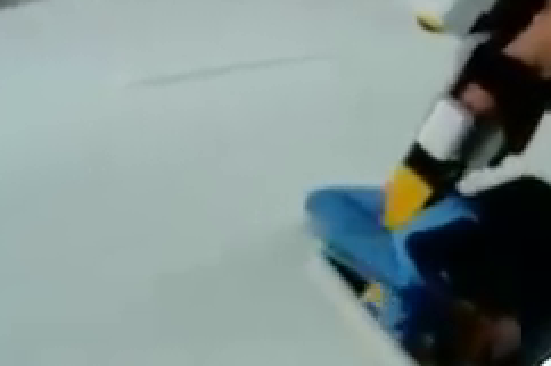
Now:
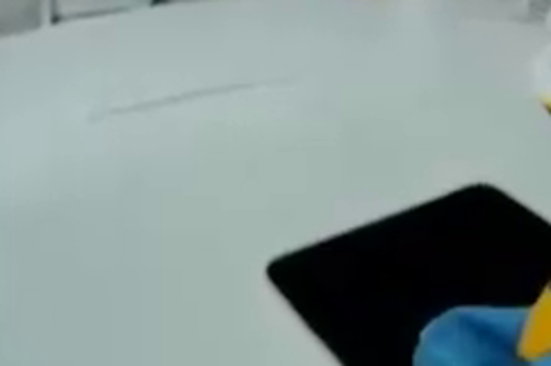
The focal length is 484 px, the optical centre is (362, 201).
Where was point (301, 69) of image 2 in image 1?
[336, 47]
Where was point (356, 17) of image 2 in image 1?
[389, 0]
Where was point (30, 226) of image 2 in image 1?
[54, 189]
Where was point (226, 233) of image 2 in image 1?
[260, 205]
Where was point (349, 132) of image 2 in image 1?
[385, 113]
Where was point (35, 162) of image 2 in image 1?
[61, 125]
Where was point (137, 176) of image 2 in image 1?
[168, 143]
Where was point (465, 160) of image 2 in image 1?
hidden
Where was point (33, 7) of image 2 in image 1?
out of view
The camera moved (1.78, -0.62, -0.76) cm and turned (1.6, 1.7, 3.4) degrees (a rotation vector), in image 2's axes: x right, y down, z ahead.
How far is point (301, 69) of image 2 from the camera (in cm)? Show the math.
Match in image 1: (336, 47)
Lens distortion: too large to triangulate
Estimated depth ≈ 68.5 cm
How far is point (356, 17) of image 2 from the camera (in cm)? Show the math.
Match in image 1: (389, 0)
Lens distortion: too large to triangulate
Estimated depth ≈ 101.6 cm
